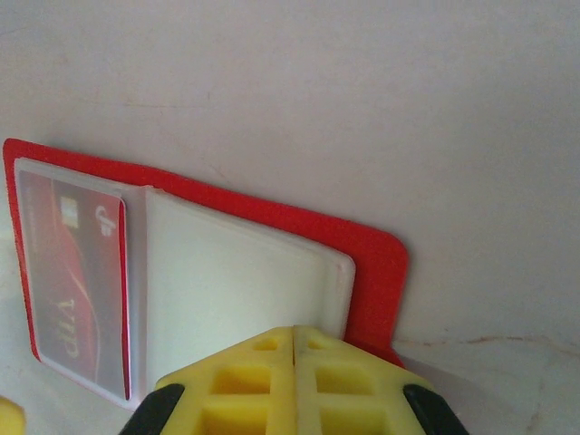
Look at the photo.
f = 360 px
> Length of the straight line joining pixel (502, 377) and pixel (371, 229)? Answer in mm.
Close to 43mm.
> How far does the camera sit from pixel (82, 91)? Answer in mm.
About 131mm.
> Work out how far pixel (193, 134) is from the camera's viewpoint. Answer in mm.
Its depth is about 108mm.
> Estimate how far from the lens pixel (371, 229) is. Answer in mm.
Its depth is about 83mm.
